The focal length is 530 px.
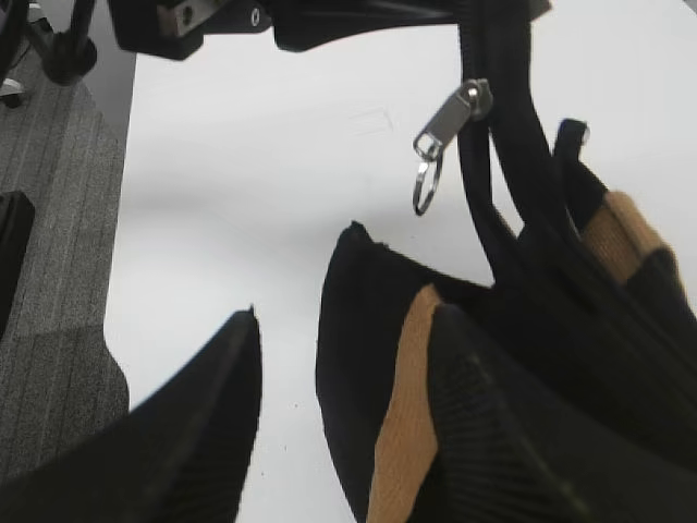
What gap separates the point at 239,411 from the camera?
0.326ft

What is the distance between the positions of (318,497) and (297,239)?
183 millimetres

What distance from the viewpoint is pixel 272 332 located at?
36.8 cm

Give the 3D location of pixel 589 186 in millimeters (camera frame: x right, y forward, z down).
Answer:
(85, 191, -19)

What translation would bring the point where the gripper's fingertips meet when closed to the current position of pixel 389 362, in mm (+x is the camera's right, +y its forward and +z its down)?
(15, 71, 18)

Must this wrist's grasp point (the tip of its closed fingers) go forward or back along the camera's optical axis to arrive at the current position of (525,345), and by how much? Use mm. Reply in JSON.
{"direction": "forward", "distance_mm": 44}

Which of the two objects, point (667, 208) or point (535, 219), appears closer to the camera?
point (535, 219)

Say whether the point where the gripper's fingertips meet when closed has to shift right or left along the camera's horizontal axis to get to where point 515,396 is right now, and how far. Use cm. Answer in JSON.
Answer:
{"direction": "right", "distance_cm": 2.7}

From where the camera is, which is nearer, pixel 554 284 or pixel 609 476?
pixel 609 476

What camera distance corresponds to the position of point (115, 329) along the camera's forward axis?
1.265ft

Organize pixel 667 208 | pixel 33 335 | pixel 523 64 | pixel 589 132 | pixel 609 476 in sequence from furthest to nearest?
pixel 33 335 → pixel 589 132 → pixel 667 208 → pixel 523 64 → pixel 609 476

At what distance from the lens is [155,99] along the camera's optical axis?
20.91 inches

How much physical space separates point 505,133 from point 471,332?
3.21 inches

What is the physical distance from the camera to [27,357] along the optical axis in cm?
118.0

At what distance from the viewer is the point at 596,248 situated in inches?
7.60

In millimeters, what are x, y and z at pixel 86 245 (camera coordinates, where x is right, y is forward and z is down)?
(-660, 1344, 10)

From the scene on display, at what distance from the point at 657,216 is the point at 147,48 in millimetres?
369

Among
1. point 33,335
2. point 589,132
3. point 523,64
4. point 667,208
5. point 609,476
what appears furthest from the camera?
point 33,335

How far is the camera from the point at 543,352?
162 millimetres

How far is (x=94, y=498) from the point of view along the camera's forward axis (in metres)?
0.057

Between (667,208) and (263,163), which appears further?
(263,163)

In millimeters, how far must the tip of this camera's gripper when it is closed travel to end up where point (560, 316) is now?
76

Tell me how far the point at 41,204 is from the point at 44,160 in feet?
0.600

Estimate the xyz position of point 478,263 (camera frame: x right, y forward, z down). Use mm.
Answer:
(91, 380, 15)

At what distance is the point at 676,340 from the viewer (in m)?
0.154

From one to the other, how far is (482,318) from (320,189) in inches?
11.06

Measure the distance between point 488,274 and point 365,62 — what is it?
26.1 centimetres
